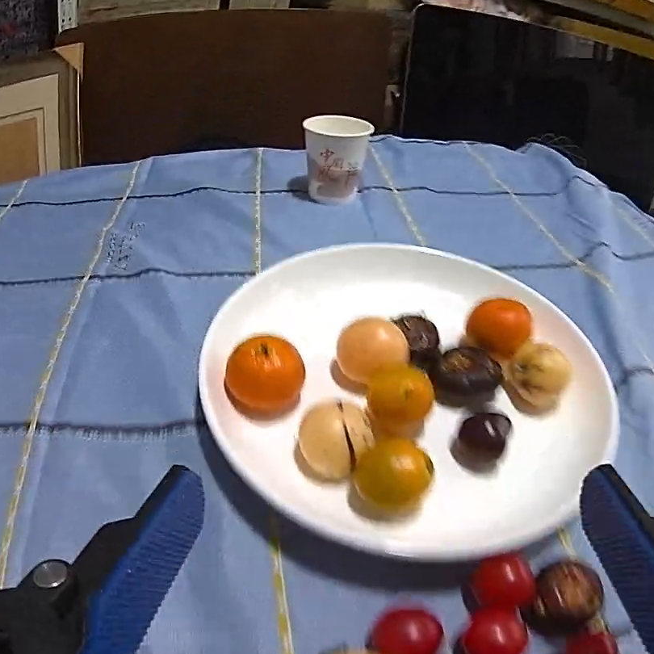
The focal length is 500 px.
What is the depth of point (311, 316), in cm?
34.9
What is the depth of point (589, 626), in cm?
19.9
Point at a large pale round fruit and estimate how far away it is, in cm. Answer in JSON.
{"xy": [368, 346], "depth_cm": 29.2}
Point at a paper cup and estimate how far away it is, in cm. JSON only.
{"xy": [337, 142], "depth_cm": 46.7}
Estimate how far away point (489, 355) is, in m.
0.330
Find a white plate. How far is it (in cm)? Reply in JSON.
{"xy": [306, 299], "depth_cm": 35.4}
